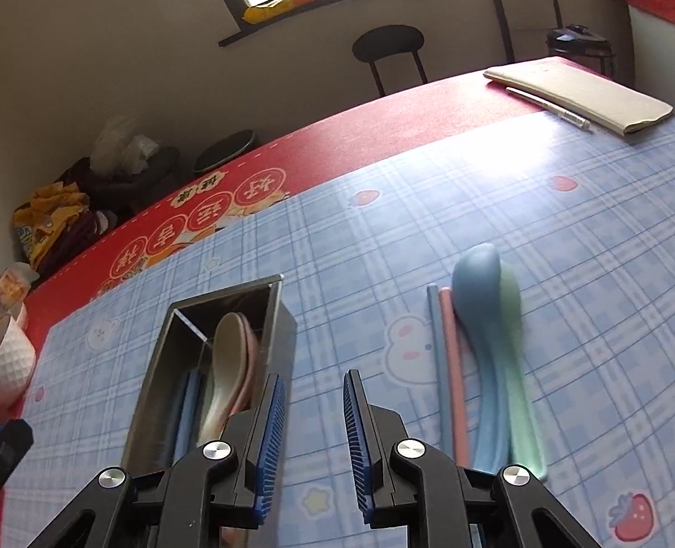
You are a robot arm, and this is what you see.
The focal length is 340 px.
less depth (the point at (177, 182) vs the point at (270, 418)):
The point at (270, 418)
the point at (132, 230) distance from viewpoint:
0.495 m
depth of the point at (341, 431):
0.172 m
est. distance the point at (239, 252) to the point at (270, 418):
0.251 m
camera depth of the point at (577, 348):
0.154 m
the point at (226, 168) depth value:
0.508 m
